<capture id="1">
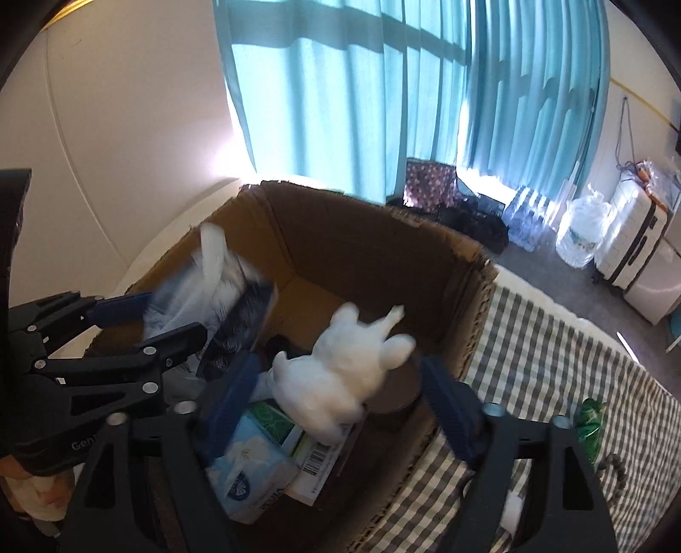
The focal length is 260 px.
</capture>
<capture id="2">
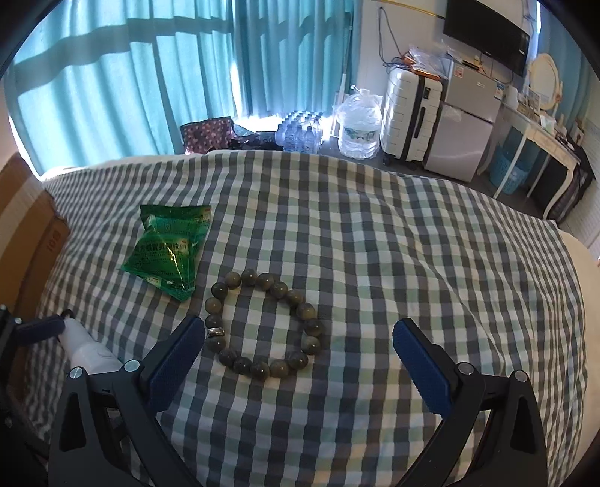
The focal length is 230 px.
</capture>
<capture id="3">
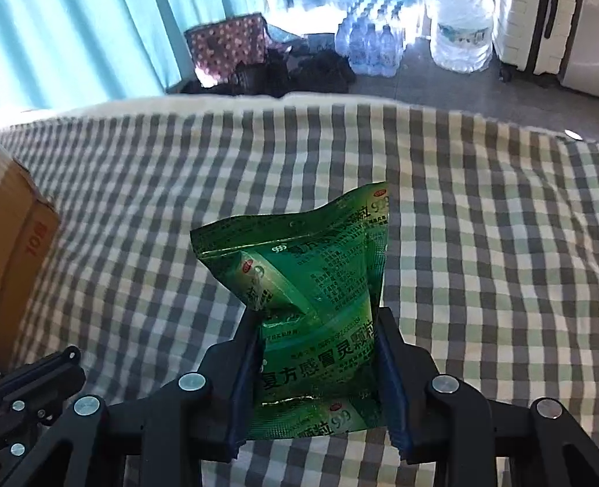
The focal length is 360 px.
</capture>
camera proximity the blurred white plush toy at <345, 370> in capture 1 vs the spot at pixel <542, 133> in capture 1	blurred white plush toy at <345, 370> in capture 1
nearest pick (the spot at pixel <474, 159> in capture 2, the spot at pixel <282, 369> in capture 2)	spot at pixel <282, 369> in capture 2
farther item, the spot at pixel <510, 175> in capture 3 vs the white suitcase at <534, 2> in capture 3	white suitcase at <534, 2> in capture 3
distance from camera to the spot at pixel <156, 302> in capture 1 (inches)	6
